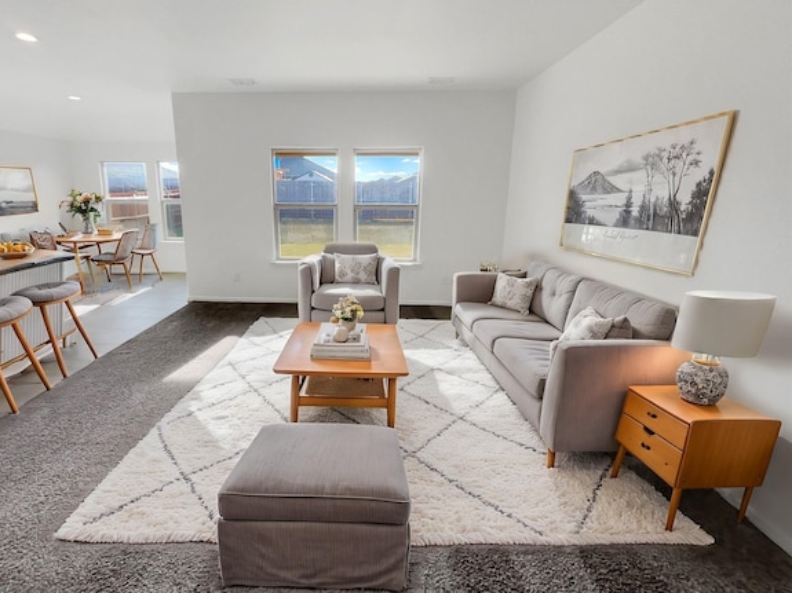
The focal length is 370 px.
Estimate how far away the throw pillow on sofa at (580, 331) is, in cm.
214.1
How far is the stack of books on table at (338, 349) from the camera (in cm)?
236.3
